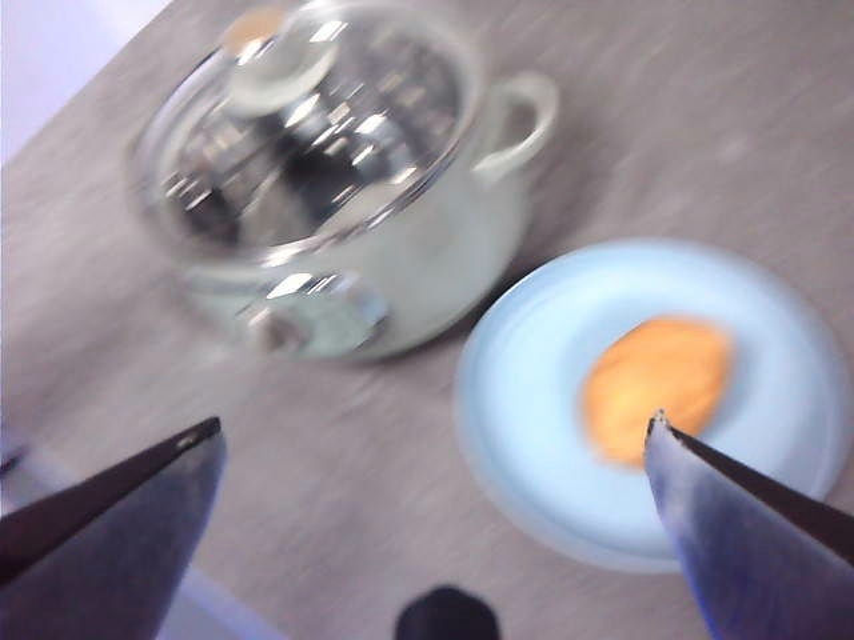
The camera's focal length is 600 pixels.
**Question:** how far is the light-blue plate seen at 781,420 in front of gripper along the direction its pointing
**Answer:** Roughly 169 millimetres ahead of the tips.

**Question:** Say whether the light-blue plate seen at 781,420 is left of the gripper. Return a boolean.
**Answer:** false

